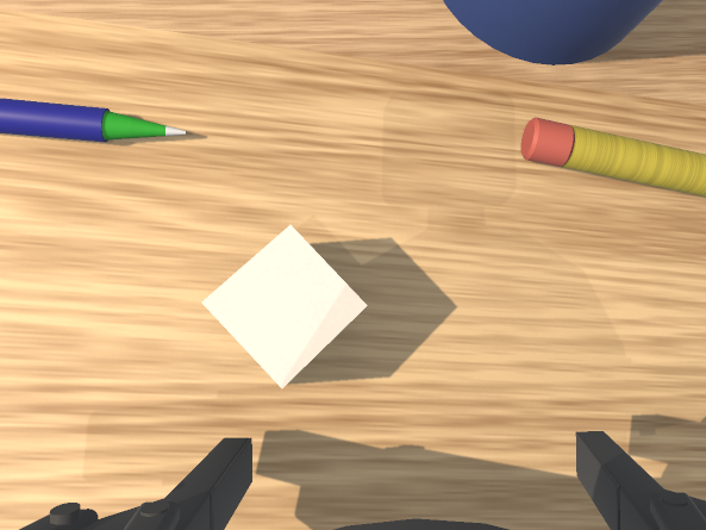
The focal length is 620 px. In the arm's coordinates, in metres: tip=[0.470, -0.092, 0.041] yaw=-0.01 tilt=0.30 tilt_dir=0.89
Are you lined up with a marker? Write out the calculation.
Marker: at (680, 170)
Where the gripper would land: (402, 447)
Error right in the picture ≈ 0.082 m
Error up in the picture ≈ 0.075 m
Picture right, in the arm's axes = (cos(yaw), sin(yaw)) = (cos(-0.01), sin(-0.01)) = (1.000, -0.010)
Picture up, in the arm's axes = (-sin(yaw), cos(yaw)) = (0.010, 1.000)
Move = error right * picture right + error up * picture up = 0.082 * (1.000, -0.010) + 0.075 * (0.010, 1.000) = (0.083, 0.074) m
New position = tip + move = (0.470, -0.092) + (0.083, 0.074) = (0.553, -0.018) m
Length of the move = sqrt(0.083^2 + 0.074^2) = 0.111 m
Lined up (within 0.02 m)? 0.111 >= 0.02, so no
